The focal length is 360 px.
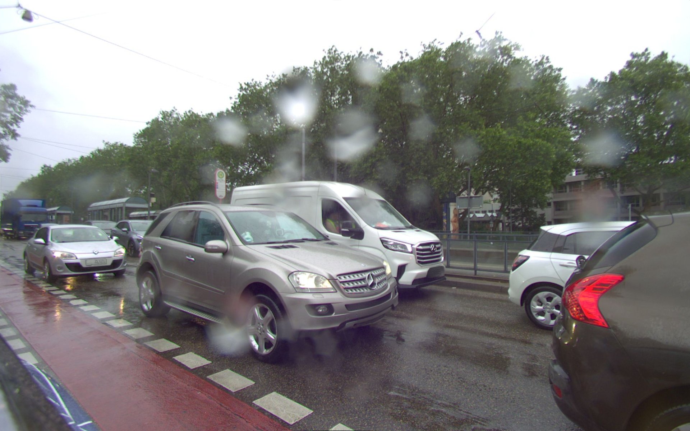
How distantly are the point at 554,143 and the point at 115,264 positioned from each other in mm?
33174

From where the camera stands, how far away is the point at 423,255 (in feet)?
21.8

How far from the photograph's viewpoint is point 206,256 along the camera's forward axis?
4.47 meters

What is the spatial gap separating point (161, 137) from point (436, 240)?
6595 centimetres

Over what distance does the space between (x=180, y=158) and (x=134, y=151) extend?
12.9 metres

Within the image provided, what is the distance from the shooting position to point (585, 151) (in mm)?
41418

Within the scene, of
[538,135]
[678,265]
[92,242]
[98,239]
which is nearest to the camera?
[678,265]

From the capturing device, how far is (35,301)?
6.83 metres

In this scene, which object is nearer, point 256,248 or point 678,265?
point 678,265

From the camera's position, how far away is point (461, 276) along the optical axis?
8.75 metres

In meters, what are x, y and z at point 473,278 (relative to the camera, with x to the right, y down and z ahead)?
(3.19, 1.50, 8.54)

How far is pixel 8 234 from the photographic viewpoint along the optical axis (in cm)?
3541

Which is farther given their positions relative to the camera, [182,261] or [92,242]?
[92,242]

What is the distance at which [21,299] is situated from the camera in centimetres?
714

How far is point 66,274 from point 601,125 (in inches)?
1961

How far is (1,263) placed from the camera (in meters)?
14.0

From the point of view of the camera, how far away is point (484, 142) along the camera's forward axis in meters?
30.2

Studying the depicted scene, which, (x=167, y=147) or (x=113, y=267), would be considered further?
(x=167, y=147)

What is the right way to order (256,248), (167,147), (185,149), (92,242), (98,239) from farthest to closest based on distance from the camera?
(167,147) > (185,149) > (98,239) > (92,242) > (256,248)

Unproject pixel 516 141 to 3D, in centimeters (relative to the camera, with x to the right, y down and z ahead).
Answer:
(1504, -605, 3050)

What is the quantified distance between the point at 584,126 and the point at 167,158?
56930mm

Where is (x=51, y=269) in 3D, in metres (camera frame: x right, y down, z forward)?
(-7.09, 1.33, 8.82)

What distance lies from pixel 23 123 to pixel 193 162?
2073cm
